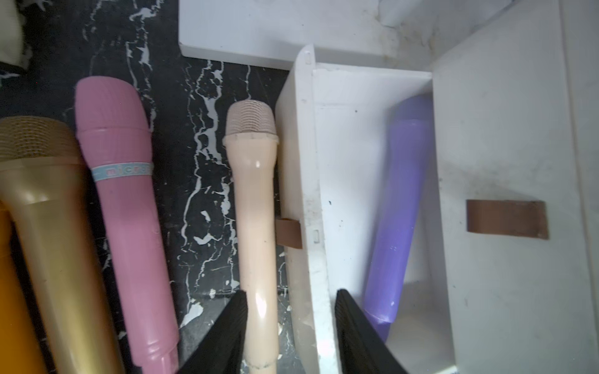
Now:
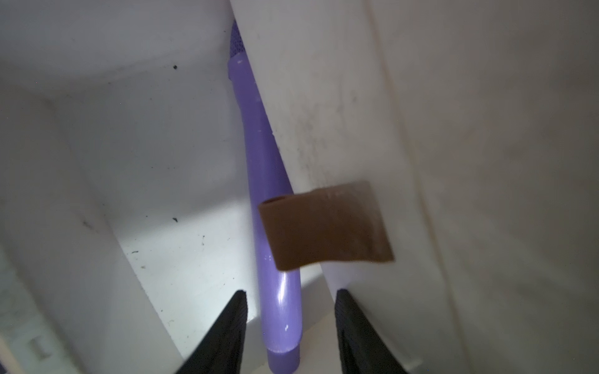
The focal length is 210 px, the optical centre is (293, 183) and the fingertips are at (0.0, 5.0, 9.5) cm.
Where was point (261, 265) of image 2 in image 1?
[381, 253]
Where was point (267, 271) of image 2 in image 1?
[388, 258]
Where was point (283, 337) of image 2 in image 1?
[387, 310]
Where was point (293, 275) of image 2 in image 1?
[402, 270]
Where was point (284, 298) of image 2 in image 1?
[396, 281]
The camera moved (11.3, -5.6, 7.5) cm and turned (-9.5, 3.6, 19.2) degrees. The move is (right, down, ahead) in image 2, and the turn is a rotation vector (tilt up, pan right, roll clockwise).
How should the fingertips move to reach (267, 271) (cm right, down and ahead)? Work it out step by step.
Same point in image 1: (388, 258)
Lens distortion: small
Without the rotation = (388, 258) rotated by (9.5, -3.6, -19.2) degrees = (383, 189)
Parallax in x = 383 − 267 = 116 px
Pixels from centre = 383 − 293 = 90 px
Depth = (focal length × move right − pixels from centre × move ahead) / parallax = (210 × 11.3 − 90 × 7.5) / 116 = (2373 − 675) / 116 = 1698 / 116 = 14.6 cm
Right of the camera ≈ -1.8 cm
Down from the camera ≈ 5.8 cm
Offset = (right, down, depth) − fingertips = (-1.8, 5.8, 14.6) − (0.0, 5.0, 9.5) = (-1.8, 0.8, 5.1) cm
Would the fingertips close on that exact spot? no
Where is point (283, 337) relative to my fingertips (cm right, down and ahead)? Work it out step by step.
Same point in image 1: (387, 310)
Lens distortion: small
Without the rotation = (387, 310) rotated by (9.5, -3.6, -19.2) degrees = (393, 233)
Parallax in x = 393 − 283 = 110 px
Pixels from centre = 393 − 293 = 100 px
Depth = (focal length × move right − pixels from centre × move ahead) / parallax = (210 × 11.3 − 100 × 7.5) / 110 = (2373 − 750) / 110 = 1623 / 110 = 14.8 cm
Right of the camera ≈ -0.7 cm
Down from the camera ≈ 10.3 cm
Offset = (right, down, depth) − fingertips = (-0.7, 10.3, 14.8) − (0.0, 5.0, 9.5) = (-0.7, 5.3, 5.3) cm
Would the fingertips close on that exact spot? no
